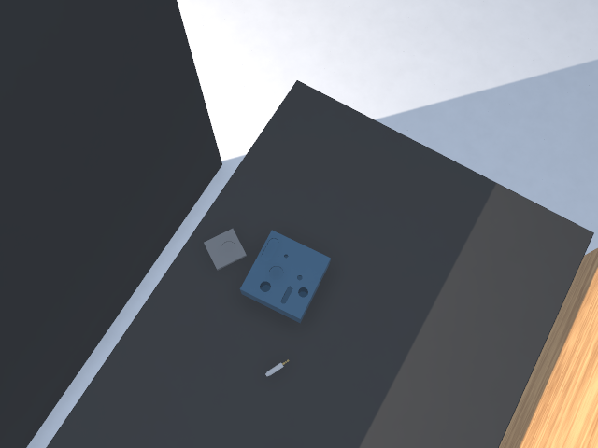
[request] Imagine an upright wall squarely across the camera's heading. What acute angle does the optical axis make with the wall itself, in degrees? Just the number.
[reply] 19
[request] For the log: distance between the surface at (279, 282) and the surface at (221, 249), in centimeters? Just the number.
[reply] 14
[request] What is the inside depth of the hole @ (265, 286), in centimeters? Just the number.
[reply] 3
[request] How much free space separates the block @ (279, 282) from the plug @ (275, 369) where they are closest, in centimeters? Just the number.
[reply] 7
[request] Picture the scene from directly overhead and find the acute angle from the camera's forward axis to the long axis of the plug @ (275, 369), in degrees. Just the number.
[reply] 55
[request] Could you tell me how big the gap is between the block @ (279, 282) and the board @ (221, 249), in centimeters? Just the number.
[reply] 3
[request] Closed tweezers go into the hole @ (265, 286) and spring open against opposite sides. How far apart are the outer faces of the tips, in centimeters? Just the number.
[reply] 2
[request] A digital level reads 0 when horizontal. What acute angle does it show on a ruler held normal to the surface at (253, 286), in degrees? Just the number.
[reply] 90
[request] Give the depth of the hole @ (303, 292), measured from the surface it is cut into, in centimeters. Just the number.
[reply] 4
